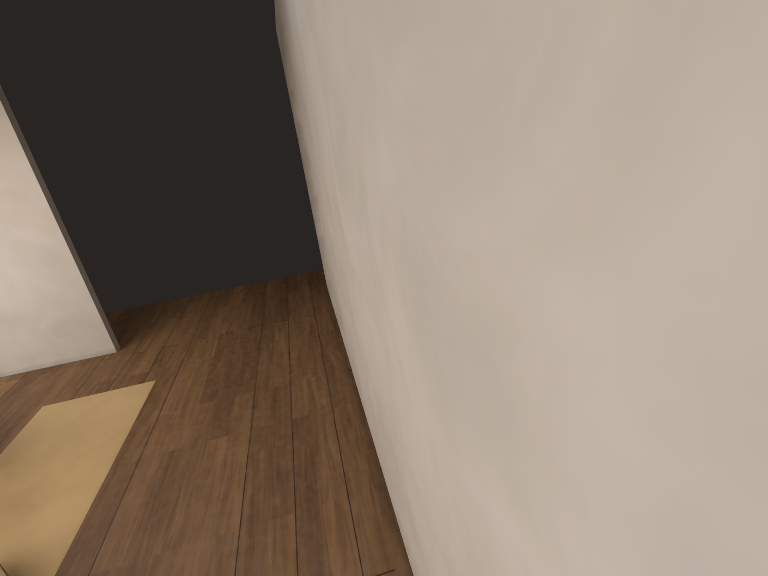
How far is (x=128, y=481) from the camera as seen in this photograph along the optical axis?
2009 mm

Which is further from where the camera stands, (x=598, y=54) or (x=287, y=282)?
(x=287, y=282)

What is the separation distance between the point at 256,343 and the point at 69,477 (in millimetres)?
1403

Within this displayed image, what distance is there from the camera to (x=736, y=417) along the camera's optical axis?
0.451ft

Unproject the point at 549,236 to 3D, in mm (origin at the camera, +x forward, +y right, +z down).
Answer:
(220, 94, -29)

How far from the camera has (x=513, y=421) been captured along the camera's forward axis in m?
0.318

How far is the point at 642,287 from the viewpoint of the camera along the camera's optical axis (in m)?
0.165

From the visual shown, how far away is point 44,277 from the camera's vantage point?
9.939 feet

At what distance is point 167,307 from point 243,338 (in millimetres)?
1458

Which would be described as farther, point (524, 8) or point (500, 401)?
point (500, 401)

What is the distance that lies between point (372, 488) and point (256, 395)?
111.5 cm

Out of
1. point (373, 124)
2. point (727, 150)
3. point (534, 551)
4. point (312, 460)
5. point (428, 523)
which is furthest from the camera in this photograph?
point (312, 460)

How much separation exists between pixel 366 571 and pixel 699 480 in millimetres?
1645

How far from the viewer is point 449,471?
564mm

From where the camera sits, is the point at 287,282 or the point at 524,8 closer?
the point at 524,8

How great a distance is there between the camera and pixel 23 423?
101.82 inches

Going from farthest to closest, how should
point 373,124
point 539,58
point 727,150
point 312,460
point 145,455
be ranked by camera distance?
point 145,455, point 312,460, point 373,124, point 539,58, point 727,150

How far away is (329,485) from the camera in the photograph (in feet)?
6.009

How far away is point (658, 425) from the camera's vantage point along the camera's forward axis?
172 millimetres

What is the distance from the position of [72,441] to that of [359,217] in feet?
8.443

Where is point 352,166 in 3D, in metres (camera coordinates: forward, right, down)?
(0.846, -0.069, -0.265)

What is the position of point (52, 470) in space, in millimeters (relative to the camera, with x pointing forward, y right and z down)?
(2142, -1831, 1008)

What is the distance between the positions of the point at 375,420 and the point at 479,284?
4.720 ft
